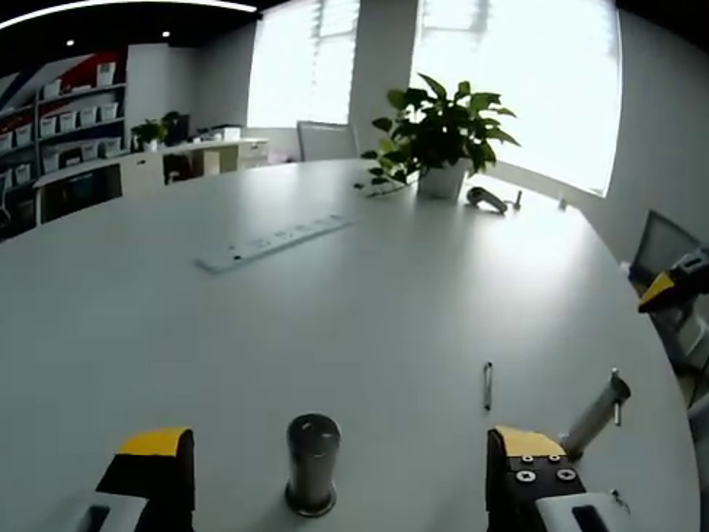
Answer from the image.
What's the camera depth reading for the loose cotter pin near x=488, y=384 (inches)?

8.3 inches

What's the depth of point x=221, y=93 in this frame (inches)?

154.8 inches

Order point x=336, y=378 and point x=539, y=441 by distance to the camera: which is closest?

Point x=539, y=441

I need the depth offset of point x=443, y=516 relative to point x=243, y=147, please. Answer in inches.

-105.1 inches

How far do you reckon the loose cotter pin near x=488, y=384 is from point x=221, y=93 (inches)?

201.4 inches

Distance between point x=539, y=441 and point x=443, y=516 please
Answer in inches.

3.1 inches

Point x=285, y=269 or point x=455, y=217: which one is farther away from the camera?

Point x=455, y=217

